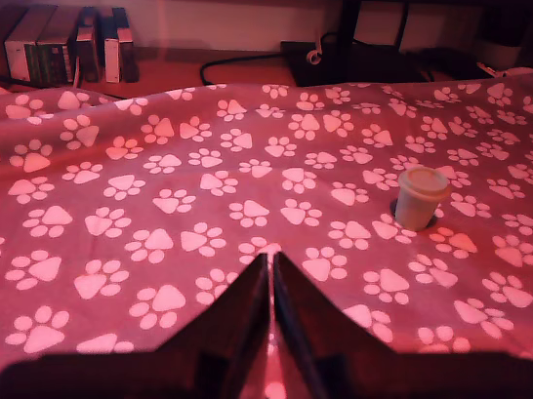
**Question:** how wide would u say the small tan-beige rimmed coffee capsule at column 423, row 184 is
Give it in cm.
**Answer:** It's about 2.8 centimetres across.

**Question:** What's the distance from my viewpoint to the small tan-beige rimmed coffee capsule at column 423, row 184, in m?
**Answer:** Roughly 0.302 metres from the viewpoint.

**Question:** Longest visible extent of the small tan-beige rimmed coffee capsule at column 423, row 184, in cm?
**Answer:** Best guess, 4.5 centimetres.

